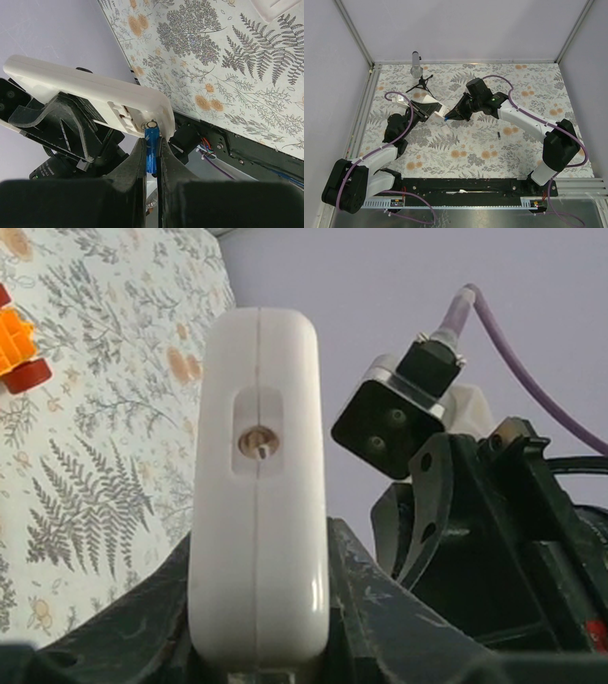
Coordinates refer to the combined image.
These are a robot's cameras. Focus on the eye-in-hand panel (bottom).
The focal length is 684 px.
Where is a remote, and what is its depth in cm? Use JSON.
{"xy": [257, 488], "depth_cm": 8.5}
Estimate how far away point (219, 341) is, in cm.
9.5
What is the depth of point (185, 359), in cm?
69.3
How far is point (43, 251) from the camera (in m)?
0.51
